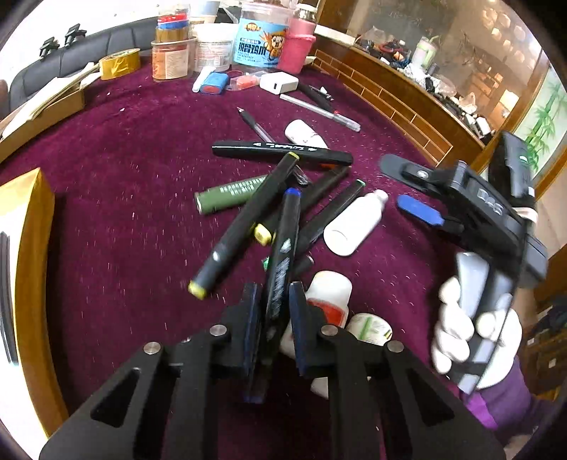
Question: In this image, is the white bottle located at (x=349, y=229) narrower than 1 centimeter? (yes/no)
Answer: no

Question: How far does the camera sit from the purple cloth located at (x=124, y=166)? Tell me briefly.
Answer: Its depth is about 18.3 centimeters.

